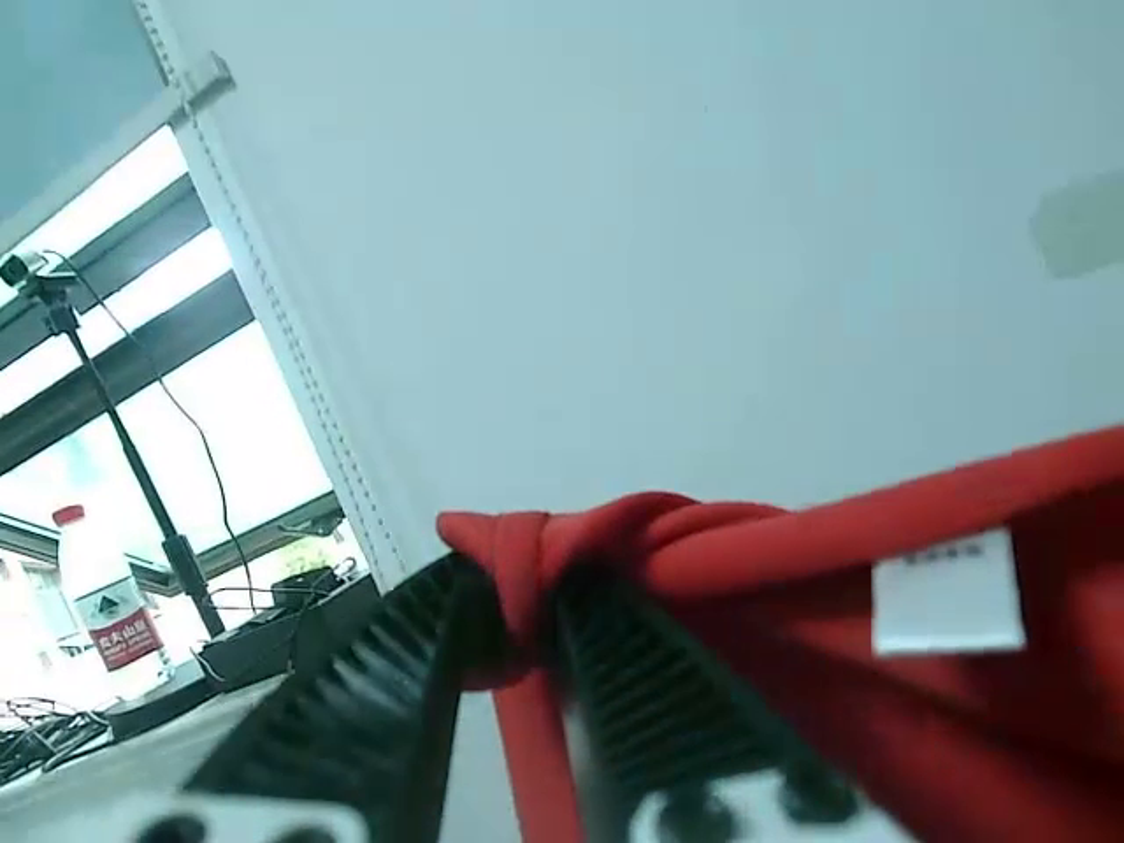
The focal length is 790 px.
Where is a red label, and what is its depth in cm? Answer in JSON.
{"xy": [127, 640], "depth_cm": 81.3}
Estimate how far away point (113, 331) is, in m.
1.183
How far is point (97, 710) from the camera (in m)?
0.817
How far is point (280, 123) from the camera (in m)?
0.673
